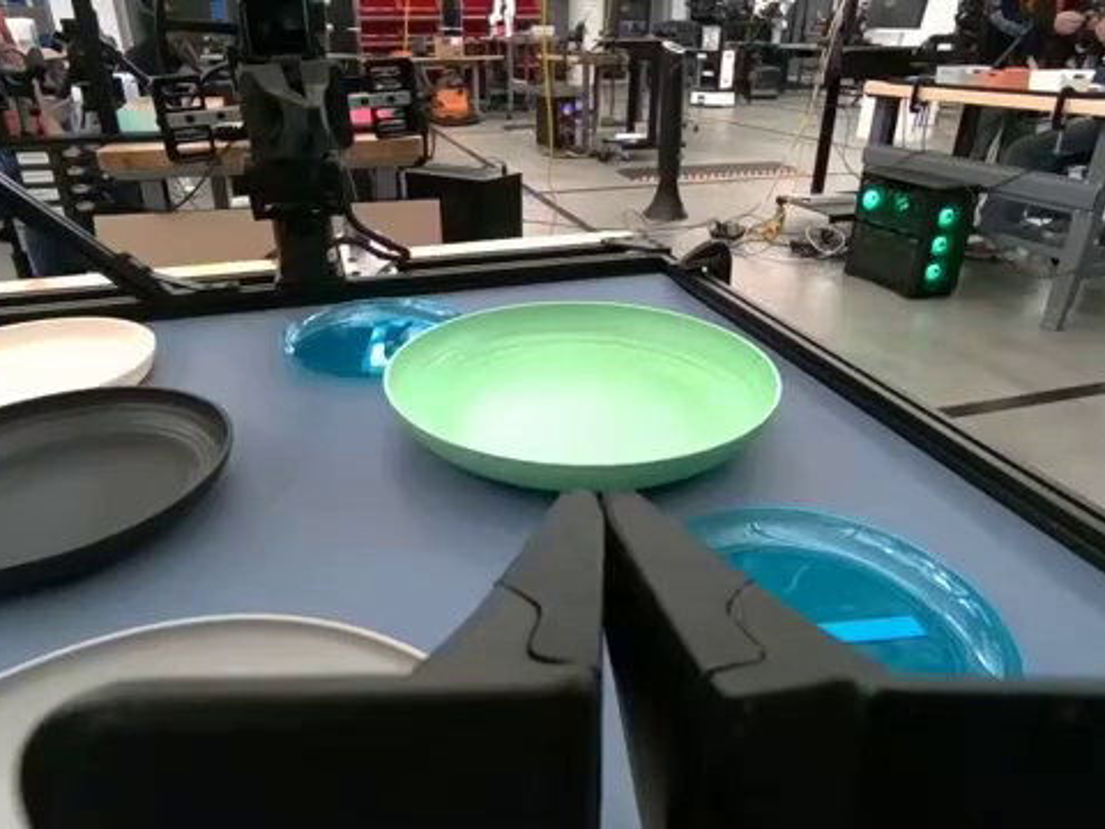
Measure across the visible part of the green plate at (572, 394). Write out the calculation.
True size ≈ 25.0 cm
Edge pixels: (390, 396), (779, 396)
Size in pixels = 779 − 390 = 389 px
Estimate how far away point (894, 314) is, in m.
3.271
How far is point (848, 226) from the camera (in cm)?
404.5
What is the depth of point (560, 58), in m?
4.939
